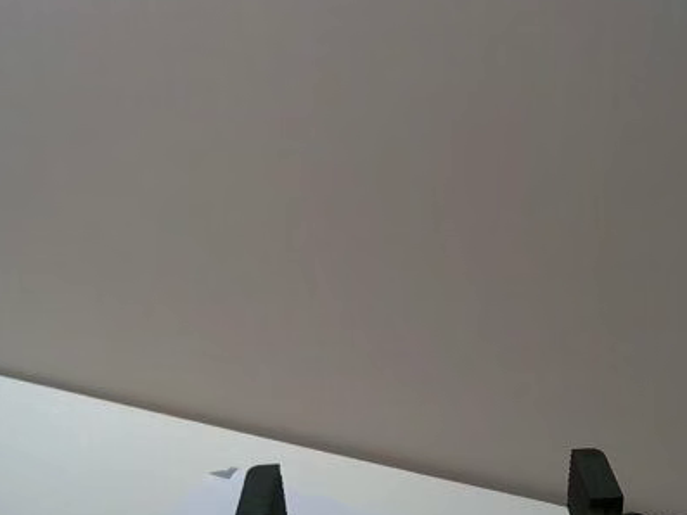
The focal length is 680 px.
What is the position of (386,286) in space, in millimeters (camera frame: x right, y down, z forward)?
(29, 19, 446)

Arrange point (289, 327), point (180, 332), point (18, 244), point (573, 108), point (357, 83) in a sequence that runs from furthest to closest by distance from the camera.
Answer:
point (18, 244) → point (180, 332) → point (289, 327) → point (357, 83) → point (573, 108)

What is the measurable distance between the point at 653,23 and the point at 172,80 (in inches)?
11.61

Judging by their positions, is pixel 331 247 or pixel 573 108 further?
pixel 331 247

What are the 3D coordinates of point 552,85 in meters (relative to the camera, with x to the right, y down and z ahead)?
(0.113, -0.093, 0.364)

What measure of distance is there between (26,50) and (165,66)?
0.376 ft

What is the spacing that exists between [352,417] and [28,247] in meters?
0.295

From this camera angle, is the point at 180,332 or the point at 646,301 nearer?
the point at 646,301

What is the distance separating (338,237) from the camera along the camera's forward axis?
1.474 ft

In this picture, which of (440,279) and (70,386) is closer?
(440,279)

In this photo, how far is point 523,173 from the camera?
38.5 cm

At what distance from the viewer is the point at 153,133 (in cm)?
48.4

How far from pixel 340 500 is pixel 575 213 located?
0.793 feet

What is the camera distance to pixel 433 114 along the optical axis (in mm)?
397

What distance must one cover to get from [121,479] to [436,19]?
1.198 feet

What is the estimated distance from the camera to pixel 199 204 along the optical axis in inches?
19.14

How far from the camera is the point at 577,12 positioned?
13.70 inches

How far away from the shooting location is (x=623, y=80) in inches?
13.70

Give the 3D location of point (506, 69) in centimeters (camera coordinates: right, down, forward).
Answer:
(8.9, -10.2, 37.2)

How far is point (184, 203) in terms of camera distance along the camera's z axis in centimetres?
49.1

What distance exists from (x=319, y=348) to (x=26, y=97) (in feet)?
0.912

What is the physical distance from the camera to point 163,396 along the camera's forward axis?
55.8 cm

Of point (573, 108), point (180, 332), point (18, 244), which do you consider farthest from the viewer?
point (18, 244)
